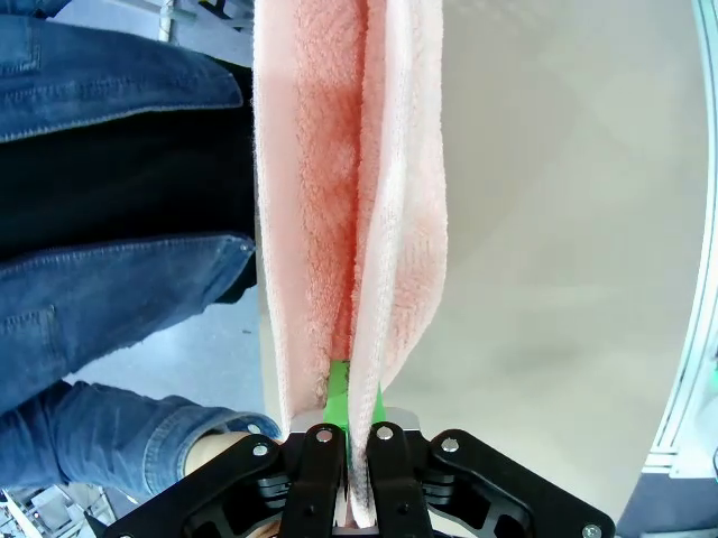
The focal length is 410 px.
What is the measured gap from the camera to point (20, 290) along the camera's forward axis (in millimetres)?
279

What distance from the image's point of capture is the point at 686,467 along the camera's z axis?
0.52 meters

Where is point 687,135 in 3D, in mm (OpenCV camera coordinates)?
(385, -164, 342)

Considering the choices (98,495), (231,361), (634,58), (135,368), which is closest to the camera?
(634,58)

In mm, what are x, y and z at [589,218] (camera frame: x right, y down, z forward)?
(266, -66, 412)

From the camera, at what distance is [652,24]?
1.062 feet

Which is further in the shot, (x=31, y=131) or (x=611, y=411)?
(x=611, y=411)

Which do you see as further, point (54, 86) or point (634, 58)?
point (634, 58)

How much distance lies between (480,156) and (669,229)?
0.25 metres

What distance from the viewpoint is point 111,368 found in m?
2.26

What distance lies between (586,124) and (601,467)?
1.499ft

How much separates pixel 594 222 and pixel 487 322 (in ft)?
0.58

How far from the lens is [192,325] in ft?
6.13

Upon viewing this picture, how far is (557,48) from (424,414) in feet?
1.64

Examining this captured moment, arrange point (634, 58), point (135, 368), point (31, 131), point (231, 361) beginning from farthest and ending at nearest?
point (135, 368)
point (231, 361)
point (634, 58)
point (31, 131)

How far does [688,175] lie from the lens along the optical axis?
353 mm

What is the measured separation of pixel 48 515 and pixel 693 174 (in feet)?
16.36

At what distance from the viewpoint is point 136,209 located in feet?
1.25

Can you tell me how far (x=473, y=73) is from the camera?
0.42 meters

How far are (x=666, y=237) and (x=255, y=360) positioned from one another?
166.6cm

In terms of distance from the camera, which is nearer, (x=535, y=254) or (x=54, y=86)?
(x=54, y=86)

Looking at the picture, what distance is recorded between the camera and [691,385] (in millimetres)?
510

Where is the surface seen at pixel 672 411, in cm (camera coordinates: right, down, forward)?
(55.1, 23.9, 53.0)
